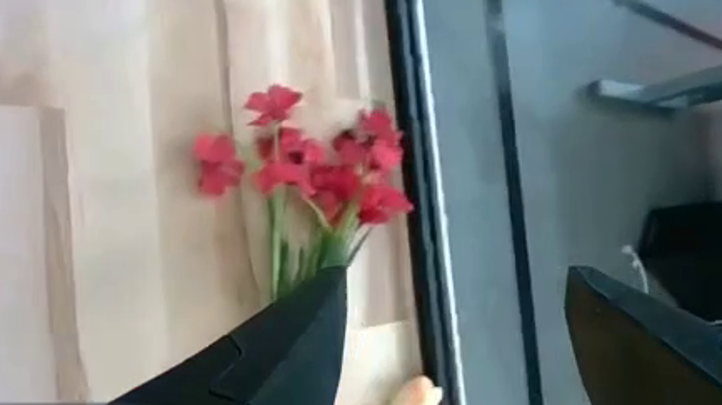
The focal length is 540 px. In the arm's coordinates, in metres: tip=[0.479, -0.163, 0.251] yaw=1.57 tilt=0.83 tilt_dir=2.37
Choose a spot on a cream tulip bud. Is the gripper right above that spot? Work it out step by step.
Cream tulip bud: at (414, 404)
Where the gripper would land: (162, 305)
Gap right in the picture ≈ 0.167 m
Gap up in the picture ≈ -0.067 m
Picture right, in the arm's axes = (cos(yaw), sin(yaw)) = (cos(1.57), sin(1.57)) = (0.001, 1.000)
Picture up, in the arm's axes = (-sin(yaw), cos(yaw)) = (-1.000, 0.001)
Move = gap right × picture right + gap up × picture up = 0.167 × (0.001, 1.000) + (-0.067) × (-1.000, 0.001) = (0.067, 0.167) m
New position = tip + move = (0.479, -0.163) + (0.067, 0.167) = (0.546, 0.004) m
Distance to move = √(0.067² + 0.167²) = 0.180 m
Lined up (within 0.02 m)? 0.180 ≥ 0.02, so no
